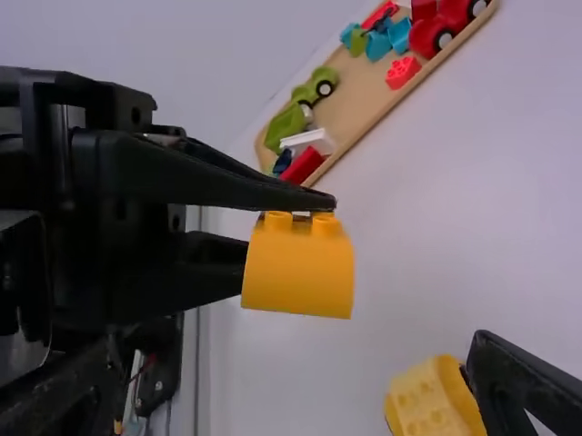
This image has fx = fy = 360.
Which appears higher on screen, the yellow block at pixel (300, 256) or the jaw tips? the yellow block at pixel (300, 256)
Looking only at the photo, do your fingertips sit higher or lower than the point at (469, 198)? lower
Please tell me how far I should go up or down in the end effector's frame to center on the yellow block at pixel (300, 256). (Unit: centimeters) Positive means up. +1.5
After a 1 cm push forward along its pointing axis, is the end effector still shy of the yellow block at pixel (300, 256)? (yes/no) yes
